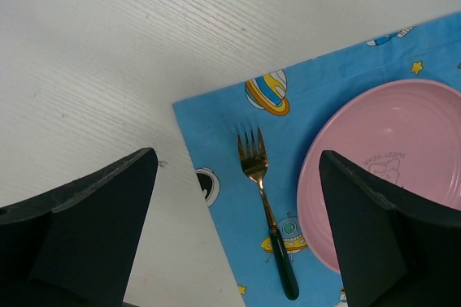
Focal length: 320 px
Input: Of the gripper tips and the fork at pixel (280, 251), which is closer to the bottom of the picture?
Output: the fork at pixel (280, 251)
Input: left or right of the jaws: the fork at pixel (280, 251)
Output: right
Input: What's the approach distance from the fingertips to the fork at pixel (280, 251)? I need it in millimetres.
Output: 13
